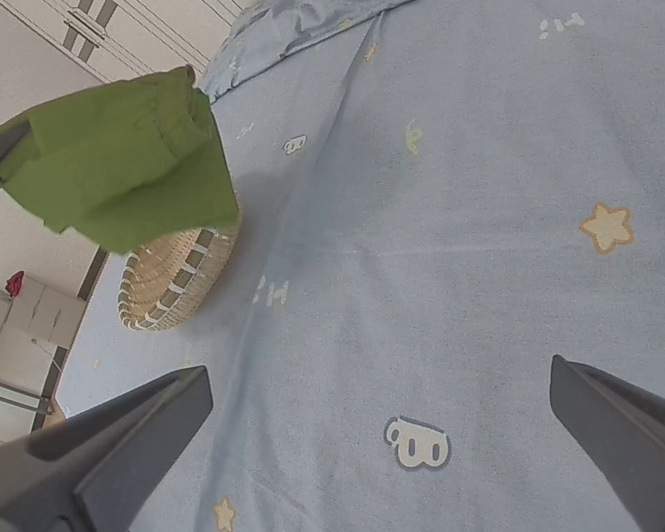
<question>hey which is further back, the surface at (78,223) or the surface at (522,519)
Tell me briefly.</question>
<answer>Probably the surface at (78,223).</answer>
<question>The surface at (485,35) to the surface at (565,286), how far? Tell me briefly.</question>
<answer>It's about 32 centimeters.</answer>
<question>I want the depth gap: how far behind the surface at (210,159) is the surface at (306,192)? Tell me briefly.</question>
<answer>I'd say 13 centimeters.</answer>
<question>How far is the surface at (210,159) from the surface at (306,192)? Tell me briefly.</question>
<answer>Just about 15 centimeters.</answer>
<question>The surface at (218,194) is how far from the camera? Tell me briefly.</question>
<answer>It's 35 centimeters away.</answer>
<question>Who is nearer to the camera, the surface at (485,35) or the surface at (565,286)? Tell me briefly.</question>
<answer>The surface at (565,286) is closer to the camera.</answer>
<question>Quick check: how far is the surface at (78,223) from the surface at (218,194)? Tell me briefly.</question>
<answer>Roughly 14 centimeters.</answer>
